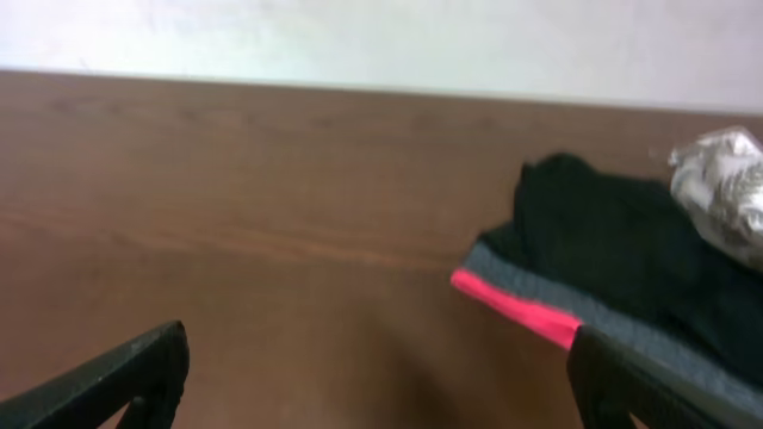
fingertips to the black cloth at column 600, row 232 along approach axis	24.7 cm
the black cloth at column 600, row 232 horizontal side vs hand	right
